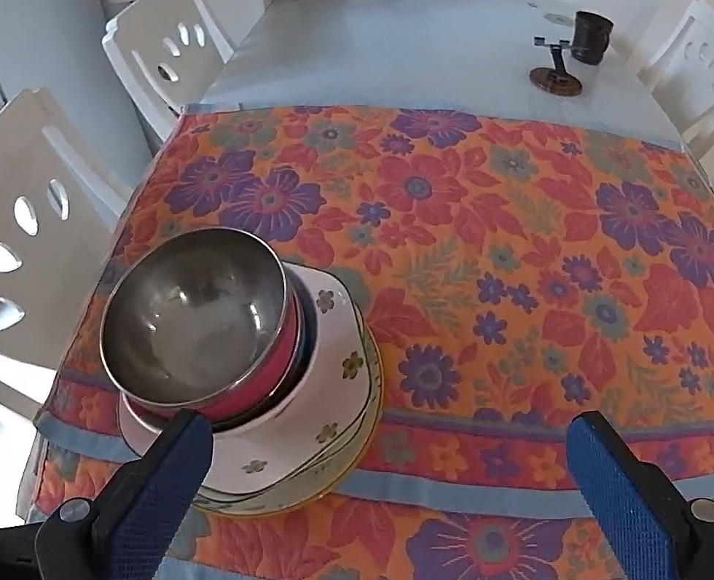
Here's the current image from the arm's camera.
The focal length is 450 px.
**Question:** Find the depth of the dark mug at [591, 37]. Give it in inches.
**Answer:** 25.6 in

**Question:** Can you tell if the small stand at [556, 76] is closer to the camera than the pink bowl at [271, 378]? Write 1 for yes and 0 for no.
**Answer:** 0

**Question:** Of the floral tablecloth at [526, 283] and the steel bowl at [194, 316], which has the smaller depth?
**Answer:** the steel bowl

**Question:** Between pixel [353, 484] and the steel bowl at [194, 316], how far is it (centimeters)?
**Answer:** 15.5 cm

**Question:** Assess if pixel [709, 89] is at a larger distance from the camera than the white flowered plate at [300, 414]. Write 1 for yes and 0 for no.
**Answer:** 1

